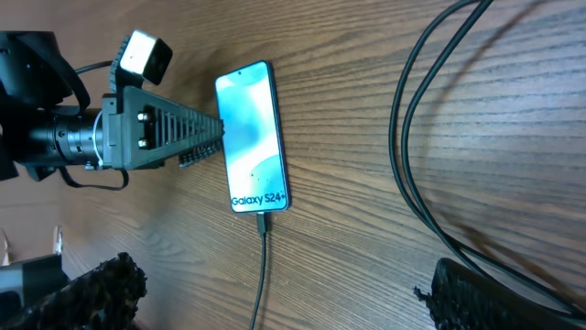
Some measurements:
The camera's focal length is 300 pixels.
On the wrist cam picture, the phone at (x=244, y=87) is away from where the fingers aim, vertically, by 1.1 cm up.
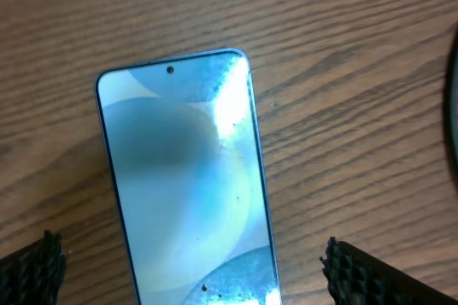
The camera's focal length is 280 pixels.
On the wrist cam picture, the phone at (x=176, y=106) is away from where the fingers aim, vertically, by 3.4 cm up.
